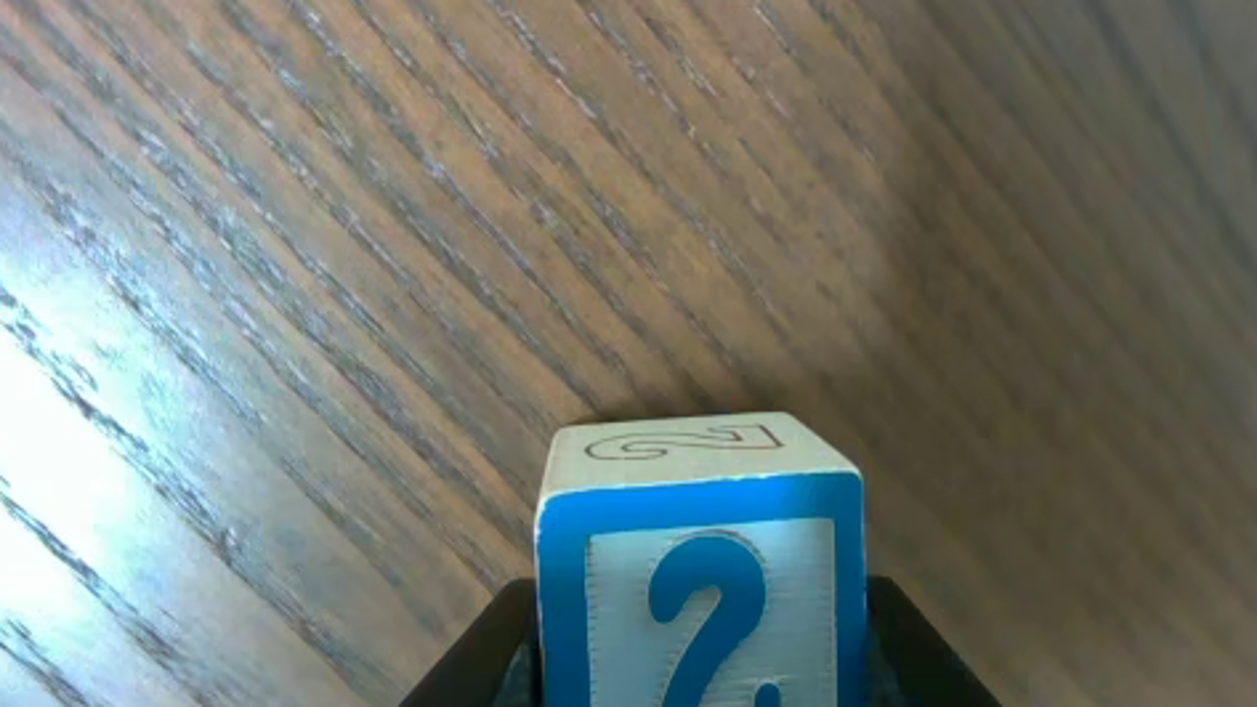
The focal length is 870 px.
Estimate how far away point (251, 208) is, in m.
0.097
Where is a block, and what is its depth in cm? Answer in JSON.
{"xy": [702, 508], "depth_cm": 7.6}
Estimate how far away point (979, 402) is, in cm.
11.9
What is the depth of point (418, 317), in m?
0.102
